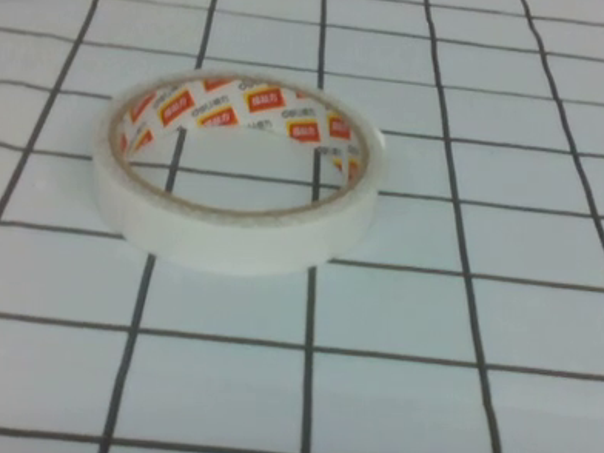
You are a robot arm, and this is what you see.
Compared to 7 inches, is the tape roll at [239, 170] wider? No.
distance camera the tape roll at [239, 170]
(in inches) 12.5 inches from the camera.
